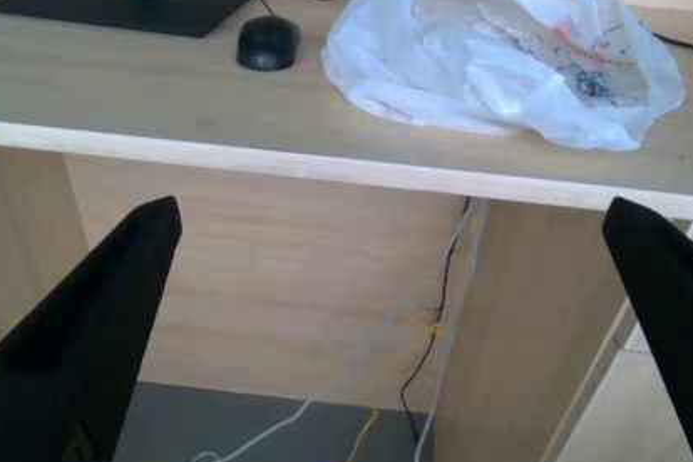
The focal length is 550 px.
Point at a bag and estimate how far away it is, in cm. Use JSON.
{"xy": [481, 42], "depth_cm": 34.8}
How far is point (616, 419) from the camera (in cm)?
48.2
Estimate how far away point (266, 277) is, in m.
1.03
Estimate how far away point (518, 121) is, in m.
0.36
